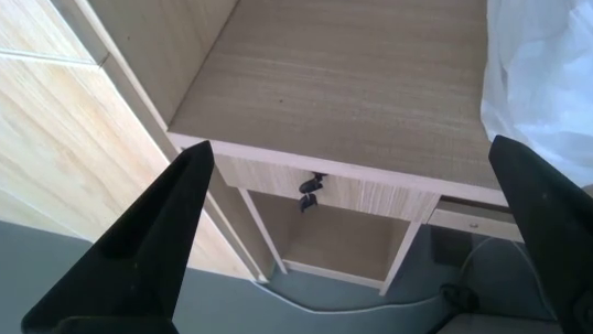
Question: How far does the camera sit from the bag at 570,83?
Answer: 27.0 centimeters

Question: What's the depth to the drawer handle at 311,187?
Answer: 43.3 centimeters

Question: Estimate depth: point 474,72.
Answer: 43.2 centimeters

